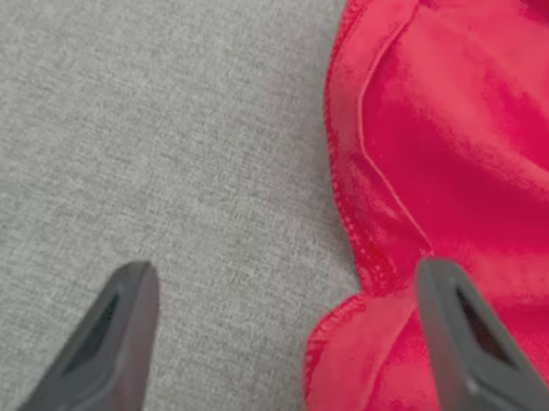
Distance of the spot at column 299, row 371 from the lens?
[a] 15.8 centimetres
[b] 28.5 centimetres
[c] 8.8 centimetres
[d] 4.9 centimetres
[a]
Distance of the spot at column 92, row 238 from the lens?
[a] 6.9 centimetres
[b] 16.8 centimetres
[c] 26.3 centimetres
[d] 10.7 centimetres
[b]
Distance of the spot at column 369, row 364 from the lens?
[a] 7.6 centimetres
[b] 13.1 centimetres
[b]
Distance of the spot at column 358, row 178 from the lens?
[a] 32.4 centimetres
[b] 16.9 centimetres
[b]
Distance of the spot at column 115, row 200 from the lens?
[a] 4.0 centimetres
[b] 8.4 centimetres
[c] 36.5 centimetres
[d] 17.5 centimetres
[d]
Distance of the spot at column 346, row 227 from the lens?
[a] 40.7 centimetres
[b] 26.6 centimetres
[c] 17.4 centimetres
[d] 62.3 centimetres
[c]
